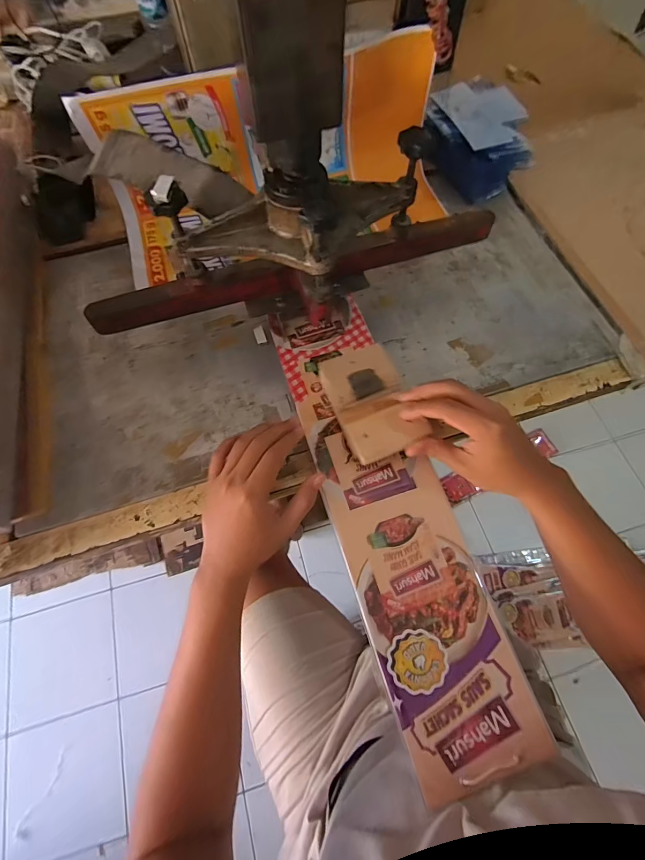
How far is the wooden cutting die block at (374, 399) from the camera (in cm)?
41.8
